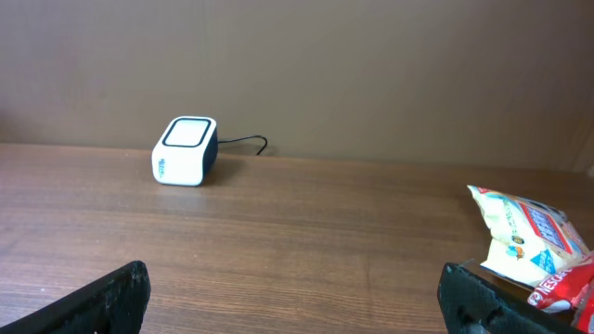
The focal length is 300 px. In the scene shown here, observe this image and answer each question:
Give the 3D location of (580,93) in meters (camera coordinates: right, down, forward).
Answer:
(0.531, -0.136, 0.554)

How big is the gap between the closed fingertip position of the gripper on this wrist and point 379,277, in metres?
0.282

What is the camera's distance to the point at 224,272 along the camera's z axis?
34.4 cm

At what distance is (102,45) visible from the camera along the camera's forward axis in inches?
22.58

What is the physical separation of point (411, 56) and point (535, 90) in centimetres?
24.4

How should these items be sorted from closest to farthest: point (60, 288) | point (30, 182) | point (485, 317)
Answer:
point (485, 317) → point (60, 288) → point (30, 182)

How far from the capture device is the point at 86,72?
600mm

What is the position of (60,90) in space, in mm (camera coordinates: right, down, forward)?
(-485, -158, 619)

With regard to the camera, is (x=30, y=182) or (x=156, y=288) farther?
(x=30, y=182)

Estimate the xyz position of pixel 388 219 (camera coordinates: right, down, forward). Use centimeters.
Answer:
(13.9, 7.8, 44.5)

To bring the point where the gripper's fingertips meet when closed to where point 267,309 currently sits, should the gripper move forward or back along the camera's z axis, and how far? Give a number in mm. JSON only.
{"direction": "forward", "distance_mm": 206}

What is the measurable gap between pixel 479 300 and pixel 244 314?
0.871 feet

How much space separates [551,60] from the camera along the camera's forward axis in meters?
0.532

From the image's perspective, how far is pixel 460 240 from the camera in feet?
1.327

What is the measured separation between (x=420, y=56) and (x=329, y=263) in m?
0.411

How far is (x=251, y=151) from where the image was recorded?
0.651 m

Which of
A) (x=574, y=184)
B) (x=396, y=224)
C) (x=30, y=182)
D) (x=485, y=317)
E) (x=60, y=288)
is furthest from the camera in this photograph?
(x=574, y=184)

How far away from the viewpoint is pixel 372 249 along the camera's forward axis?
15.22 inches

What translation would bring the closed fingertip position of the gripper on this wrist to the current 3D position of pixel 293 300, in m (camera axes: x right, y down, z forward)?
(0.000, 0.104, 0.218)

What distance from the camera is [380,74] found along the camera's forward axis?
56.3 cm

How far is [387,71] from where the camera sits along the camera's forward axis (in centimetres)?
56.0

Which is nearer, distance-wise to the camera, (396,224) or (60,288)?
(60,288)

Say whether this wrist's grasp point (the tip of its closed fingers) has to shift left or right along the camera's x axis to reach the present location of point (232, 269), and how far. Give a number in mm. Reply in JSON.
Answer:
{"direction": "left", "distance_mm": 71}

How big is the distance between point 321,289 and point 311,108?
1.215ft

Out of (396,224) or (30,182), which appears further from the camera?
(30,182)

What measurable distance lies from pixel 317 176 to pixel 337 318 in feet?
0.980

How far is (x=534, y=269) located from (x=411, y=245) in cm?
12.7
